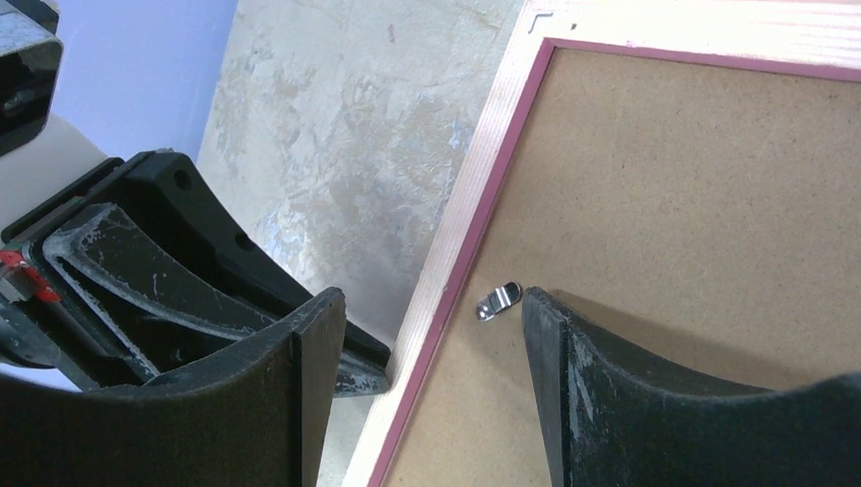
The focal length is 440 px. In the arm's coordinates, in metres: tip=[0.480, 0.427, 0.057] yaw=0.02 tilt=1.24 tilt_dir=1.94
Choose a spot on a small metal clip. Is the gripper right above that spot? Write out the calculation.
Small metal clip: pixel (507, 294)
Going straight down, the gripper lands at: (485, 300)
Error right in the picture ≈ 0.011 m
Error up in the picture ≈ 0.001 m
Picture right, in the arm's axes = (cos(yaw), sin(yaw)) = (cos(0.02), sin(0.02)) = (1.000, 0.020)
Picture up, in the arm's axes = (-sin(yaw), cos(yaw)) = (-0.020, 1.000)
Move = error right · picture right + error up · picture up = 0.011 · (1.000, 0.020) + 0.001 · (-0.020, 1.000) = (0.011, 0.001) m
New position = tip + move = (0.480, 0.427) + (0.011, 0.001) = (0.491, 0.428) m
Distance to move = √(0.011² + 0.001²) = 0.011 m
Lined up (within 0.02 m)? 0.011 < 0.02, so yes
